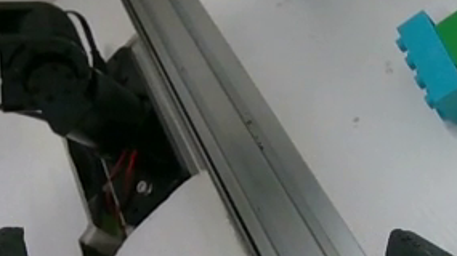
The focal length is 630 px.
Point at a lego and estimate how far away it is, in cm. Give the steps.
Position in the image: (456, 103)
Edges: (417, 82), (453, 60)
Span in pixels = √((453 − 417)² + (82 − 60)²) = 42 px
Actual span ≈ 2.2 cm
Depth = focal length × actual span / span in pixels = 630 × 2.2 / 42 = 33.0 cm
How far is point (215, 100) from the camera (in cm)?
52.7
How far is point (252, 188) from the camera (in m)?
0.464
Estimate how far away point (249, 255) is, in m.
0.432
